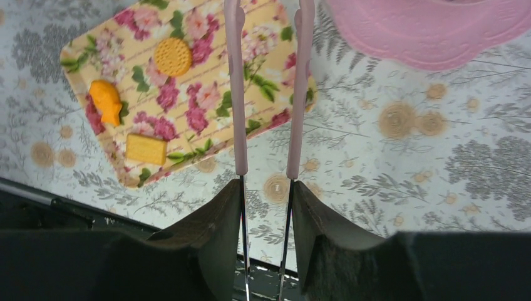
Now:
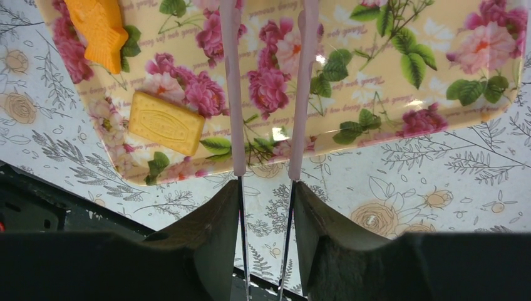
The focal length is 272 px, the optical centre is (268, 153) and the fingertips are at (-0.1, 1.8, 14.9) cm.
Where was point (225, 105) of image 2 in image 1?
[176, 132]
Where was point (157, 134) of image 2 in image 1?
[141, 156]
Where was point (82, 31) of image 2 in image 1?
[99, 108]
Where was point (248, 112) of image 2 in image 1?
[189, 134]
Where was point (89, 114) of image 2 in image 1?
[104, 150]
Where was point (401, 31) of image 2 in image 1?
[254, 76]
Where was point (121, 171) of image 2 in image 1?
[123, 182]
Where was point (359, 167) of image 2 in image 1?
[258, 154]
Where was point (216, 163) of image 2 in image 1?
[176, 167]
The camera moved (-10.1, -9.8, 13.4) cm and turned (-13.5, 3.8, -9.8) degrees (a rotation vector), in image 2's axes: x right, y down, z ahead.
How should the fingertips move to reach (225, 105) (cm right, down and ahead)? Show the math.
In image 1: (176, 132)
Lens distortion: small
With the camera's turn undone = (176, 132) rotated by (13.5, -3.8, 9.8) degrees = (161, 45)
Disparity in x = 161 - 225 = -64 px
Pixels from centre = 161 - 268 = -107 px
Depth = (focal length × move right - pixels from centre × move ahead) / disparity = (272 × (-10.1) - (-107) × 13.4) / (-64) = (-2747.2 - (-1433.8)) / (-64) = -1313.4 / (-64) = 20.5 cm
Right of the camera = (x - centre x) × depth / focal length = (225 - 268) × 20.5 / 272 = -3.2 cm
Down from the camera = (y - centre y) × depth / focal length = (105 - 153) × 20.5 / 272 = -3.6 cm
From the fingertips = (right, down, depth) - fingertips = (-3.2, -3.6, 20.5) - (-0.1, 1.8, 14.9) = (-3.1, -5.4, 5.6) cm
Would closing now pinch that exact spot? no
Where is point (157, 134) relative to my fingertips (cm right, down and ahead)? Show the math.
In image 1: (141, 156)
Lens distortion: small
With the camera's turn undone = (141, 156) rotated by (13.5, -3.8, 9.8) degrees = (120, 65)
Disparity in y = 65 - 134 = -69 px
Pixels from centre = 65 - 153 = -88 px
Depth = (focal length × move down - pixels from centre × move ahead) / disparity = (272 × (-9.8) - (-88) × 13.4) / (-69) = (-2665.6 - (-1179.2)) / (-69) = -1486.4 / (-69) = 21.5 cm
Right of the camera = (x - centre x) × depth / focal length = (157 - 268) × 21.5 / 272 = -8.8 cm
Down from the camera = (y - centre y) × depth / focal length = (134 - 153) × 21.5 / 272 = -1.5 cm
From the fingertips = (right, down, depth) - fingertips = (-8.8, -1.5, 21.5) - (-0.1, 1.8, 14.9) = (-8.7, -3.3, 6.6) cm
Would closing now pinch that exact spot? no
